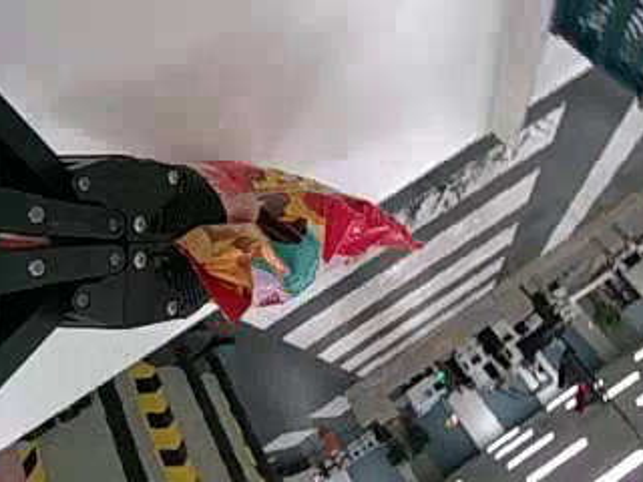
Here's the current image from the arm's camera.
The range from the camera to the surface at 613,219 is 5.892 metres.
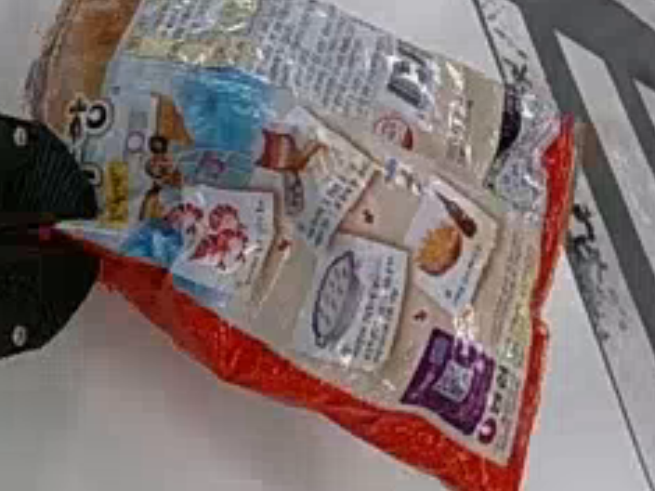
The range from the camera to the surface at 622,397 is 2.096 metres.
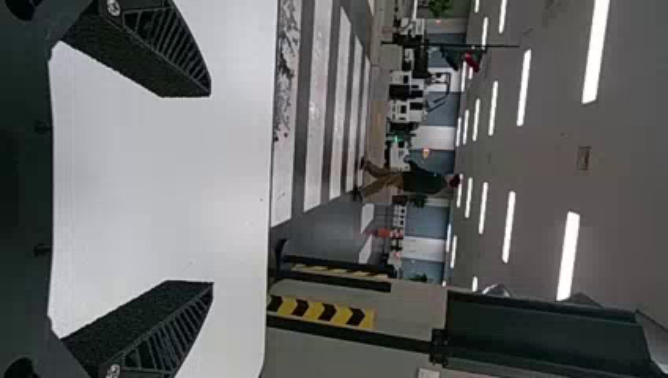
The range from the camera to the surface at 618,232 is 2.852 metres.
